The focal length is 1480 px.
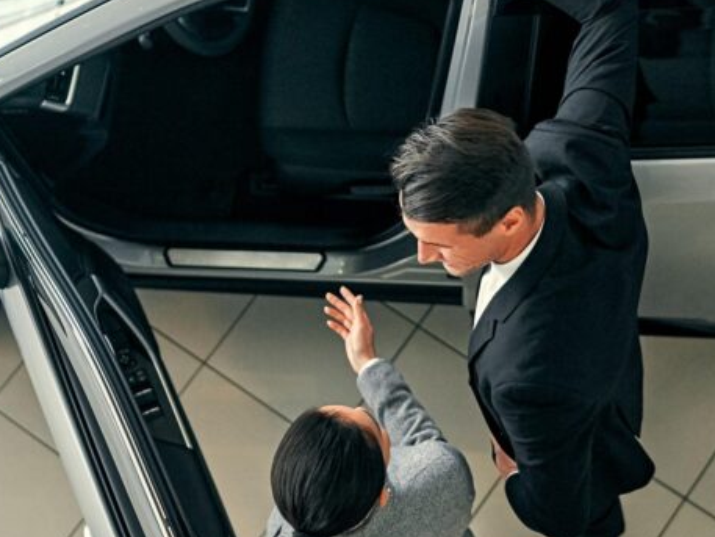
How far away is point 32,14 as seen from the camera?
297 cm

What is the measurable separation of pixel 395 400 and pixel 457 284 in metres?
0.60

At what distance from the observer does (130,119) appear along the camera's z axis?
11.9 ft

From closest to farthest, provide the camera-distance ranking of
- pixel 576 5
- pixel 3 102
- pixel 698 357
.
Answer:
pixel 576 5 → pixel 3 102 → pixel 698 357

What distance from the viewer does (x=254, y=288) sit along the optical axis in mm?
3482

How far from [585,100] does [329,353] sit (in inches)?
60.4

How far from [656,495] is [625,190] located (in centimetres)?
134

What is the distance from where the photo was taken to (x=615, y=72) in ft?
8.42

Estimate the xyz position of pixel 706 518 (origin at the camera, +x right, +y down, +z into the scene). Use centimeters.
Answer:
(87, 63, 366)

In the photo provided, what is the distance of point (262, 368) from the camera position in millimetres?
3960

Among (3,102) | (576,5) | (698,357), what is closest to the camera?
(576,5)

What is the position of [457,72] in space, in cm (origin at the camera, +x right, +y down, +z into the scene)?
(19, -37, 278)

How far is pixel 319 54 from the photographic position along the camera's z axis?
3.50 metres

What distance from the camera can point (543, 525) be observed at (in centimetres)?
278

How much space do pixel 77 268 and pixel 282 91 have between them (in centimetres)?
73

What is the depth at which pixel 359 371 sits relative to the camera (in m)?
2.74

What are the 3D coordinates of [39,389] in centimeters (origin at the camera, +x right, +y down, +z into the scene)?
(-64, 24, 304)

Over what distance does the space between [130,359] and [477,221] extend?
100 cm

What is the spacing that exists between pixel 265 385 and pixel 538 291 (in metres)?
1.60

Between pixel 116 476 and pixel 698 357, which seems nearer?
pixel 116 476

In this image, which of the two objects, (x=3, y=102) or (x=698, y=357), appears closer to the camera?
(x=3, y=102)

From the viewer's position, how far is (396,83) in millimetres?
3395

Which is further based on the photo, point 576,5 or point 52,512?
point 52,512
